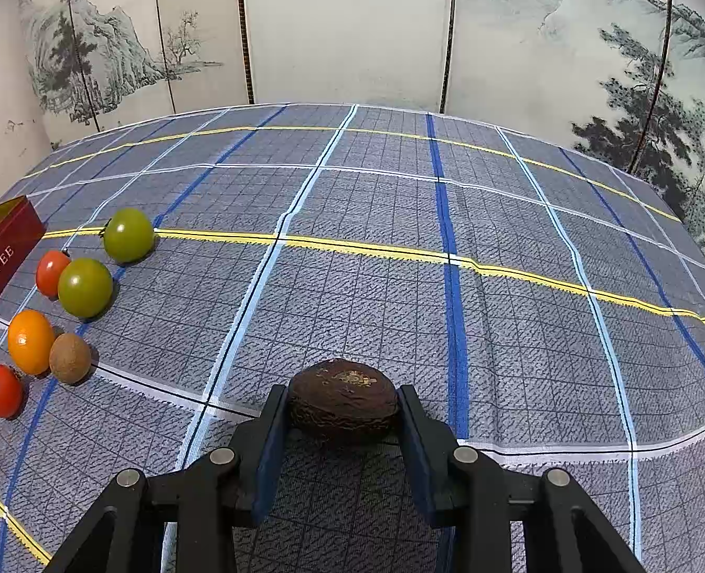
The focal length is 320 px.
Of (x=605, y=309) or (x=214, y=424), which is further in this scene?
(x=605, y=309)

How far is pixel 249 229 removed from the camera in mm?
204

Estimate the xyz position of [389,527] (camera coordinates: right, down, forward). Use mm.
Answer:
(14, 83, 89)

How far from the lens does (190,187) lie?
251mm

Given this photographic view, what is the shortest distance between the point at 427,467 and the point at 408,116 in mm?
429

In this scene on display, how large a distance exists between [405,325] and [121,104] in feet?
4.89

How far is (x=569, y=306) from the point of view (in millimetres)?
163

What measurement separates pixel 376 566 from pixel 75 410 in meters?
0.16

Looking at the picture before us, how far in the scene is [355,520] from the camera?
91 mm

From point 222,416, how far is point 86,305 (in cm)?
10.8

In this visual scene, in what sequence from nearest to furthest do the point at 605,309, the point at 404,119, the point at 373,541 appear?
1. the point at 373,541
2. the point at 605,309
3. the point at 404,119

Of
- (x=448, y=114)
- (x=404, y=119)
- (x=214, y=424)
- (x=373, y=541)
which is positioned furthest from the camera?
(x=448, y=114)

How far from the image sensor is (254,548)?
0.08 metres

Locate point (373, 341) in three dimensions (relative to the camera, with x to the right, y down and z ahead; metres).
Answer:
(0.010, 0.025, 0.146)

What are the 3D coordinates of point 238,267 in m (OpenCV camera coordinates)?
(-0.066, -0.012, 0.179)

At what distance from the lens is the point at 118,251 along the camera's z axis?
0.17m

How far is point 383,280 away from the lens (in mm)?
173

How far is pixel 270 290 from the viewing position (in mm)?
166

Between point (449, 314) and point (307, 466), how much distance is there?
9.9 cm

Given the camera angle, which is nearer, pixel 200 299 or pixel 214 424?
pixel 214 424

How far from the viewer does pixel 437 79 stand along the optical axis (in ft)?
2.08

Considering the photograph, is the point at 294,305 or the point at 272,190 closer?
the point at 294,305

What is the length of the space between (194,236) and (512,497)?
0.727 ft
